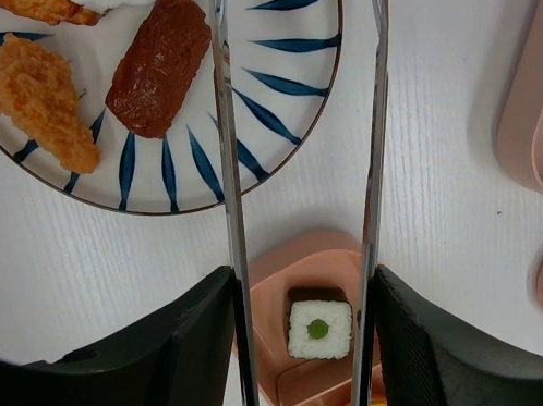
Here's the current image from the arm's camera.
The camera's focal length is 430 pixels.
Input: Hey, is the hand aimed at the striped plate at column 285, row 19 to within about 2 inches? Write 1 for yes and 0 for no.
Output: 1
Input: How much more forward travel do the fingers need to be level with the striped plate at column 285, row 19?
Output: 15.2 centimetres
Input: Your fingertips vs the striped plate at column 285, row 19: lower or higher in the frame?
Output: lower
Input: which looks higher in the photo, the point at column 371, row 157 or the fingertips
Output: the point at column 371, row 157
